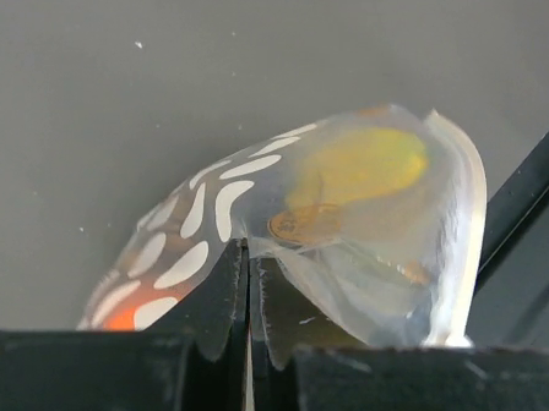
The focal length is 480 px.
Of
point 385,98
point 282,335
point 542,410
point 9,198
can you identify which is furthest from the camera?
point 385,98

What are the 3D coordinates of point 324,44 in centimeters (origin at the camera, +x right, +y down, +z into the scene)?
(4.2, -13.7, 40.5)

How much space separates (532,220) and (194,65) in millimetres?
316

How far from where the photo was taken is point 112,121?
14.74 inches

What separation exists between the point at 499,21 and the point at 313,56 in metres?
0.175

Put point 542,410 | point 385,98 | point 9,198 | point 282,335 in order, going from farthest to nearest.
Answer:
point 385,98 > point 9,198 > point 282,335 > point 542,410

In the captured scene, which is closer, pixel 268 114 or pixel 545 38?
pixel 268 114

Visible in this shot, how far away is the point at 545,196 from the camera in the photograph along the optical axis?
1.407ft

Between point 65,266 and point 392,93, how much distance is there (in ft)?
0.991

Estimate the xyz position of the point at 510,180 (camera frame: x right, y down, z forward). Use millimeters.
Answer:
(205, -22, 426)

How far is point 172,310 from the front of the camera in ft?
0.298

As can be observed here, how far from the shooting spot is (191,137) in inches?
15.08

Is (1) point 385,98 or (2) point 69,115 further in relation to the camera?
(1) point 385,98

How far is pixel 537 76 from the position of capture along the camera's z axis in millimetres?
433

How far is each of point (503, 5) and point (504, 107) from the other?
0.308ft

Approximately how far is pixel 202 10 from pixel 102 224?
0.195 m

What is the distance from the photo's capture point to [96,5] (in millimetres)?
379

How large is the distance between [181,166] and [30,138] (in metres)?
0.121

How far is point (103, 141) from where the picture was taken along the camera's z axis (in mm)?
372

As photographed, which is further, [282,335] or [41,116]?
[41,116]

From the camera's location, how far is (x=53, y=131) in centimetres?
36.7

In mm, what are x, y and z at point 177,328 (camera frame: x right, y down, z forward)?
(-17, 21, 81)

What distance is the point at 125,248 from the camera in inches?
14.50
